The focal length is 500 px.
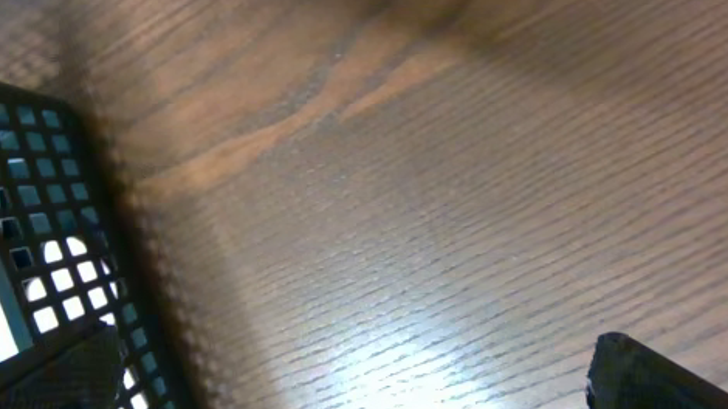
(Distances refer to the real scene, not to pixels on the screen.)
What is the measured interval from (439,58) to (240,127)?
0.096 meters

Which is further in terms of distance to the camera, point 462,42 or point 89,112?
point 89,112

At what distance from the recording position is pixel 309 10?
222mm

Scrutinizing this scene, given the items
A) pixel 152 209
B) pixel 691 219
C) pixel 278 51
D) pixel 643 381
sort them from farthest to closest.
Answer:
pixel 152 209, pixel 278 51, pixel 691 219, pixel 643 381

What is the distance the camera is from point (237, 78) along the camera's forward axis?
9.13 inches

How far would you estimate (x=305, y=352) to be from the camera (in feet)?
0.787

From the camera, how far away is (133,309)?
234 millimetres

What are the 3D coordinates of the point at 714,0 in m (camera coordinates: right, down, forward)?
(0.135, -0.078, 0.192)

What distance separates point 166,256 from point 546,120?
0.188 meters

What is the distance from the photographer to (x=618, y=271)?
0.209 metres

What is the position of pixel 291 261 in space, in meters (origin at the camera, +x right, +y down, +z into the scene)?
(-0.034, 0.026, 0.236)

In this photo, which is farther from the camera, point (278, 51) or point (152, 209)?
point (152, 209)

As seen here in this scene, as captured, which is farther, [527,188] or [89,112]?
[89,112]

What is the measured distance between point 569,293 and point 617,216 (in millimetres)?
38

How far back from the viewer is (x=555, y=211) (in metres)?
0.212

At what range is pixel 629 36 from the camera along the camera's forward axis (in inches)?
7.82

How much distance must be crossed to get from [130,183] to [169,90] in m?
0.051

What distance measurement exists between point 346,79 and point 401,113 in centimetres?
2.9

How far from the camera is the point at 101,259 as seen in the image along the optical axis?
0.227 metres

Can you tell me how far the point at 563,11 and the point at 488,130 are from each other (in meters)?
0.056

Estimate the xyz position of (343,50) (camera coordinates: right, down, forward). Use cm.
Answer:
(-0.9, -6.9, 22.1)

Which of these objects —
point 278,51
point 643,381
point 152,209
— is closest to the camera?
point 643,381

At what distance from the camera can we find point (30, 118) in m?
0.215
